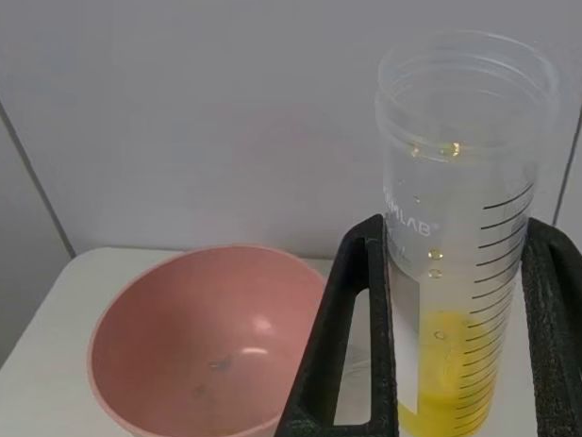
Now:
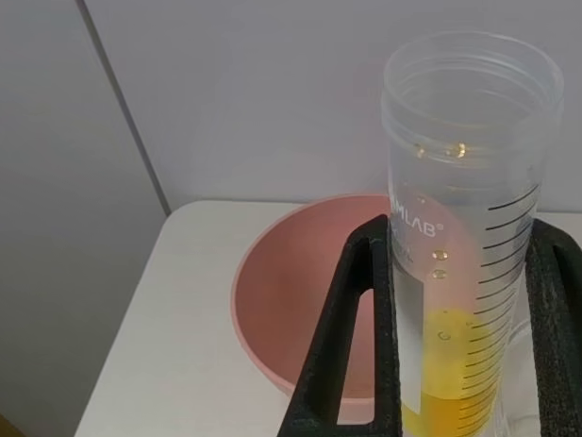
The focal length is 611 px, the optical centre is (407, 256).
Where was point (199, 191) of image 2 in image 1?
[103, 236]
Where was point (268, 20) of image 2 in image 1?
[151, 83]
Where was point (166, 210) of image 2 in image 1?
[70, 254]
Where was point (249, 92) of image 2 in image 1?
[141, 148]
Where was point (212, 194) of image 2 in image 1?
[115, 242]
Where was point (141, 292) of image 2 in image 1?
[32, 333]
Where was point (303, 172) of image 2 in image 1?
[199, 223]
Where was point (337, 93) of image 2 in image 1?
[222, 151]
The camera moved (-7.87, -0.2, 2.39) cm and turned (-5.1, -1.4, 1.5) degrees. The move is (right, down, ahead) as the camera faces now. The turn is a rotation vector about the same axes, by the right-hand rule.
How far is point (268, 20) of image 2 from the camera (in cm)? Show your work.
Match in image 1: (151, 83)
Lens distortion: small
Without the rotation = (151, 83) rotated by (5.1, 1.4, -1.5) degrees = (156, 31)
Parallax in x = 156 - 268 = -112 px
Pixels from centre = 156 - 407 = -251 px
Depth = (focal length * move right - pixels from centre * move ahead) / parallax = (611 * (-7.87) - (-251) * 2.39) / (-112) = (-4808.57 - (-599.89)) / (-112) = -4208.68 / (-112) = 37.6 cm
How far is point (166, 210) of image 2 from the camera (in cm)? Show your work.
Match in image 1: (70, 254)
Lens distortion: small
Without the rotation = (70, 254) rotated by (5.1, 1.4, -1.5) degrees = (87, 208)
Parallax in x = 87 - 166 = -79 px
Pixels from centre = 87 - 407 = -320 px
Depth = (focal length * move right - pixels from centre * move ahead) / parallax = (611 * (-7.87) - (-320) * 2.39) / (-79) = (-4808.57 - (-764.8)) / (-79) = -4043.77 / (-79) = 51.2 cm
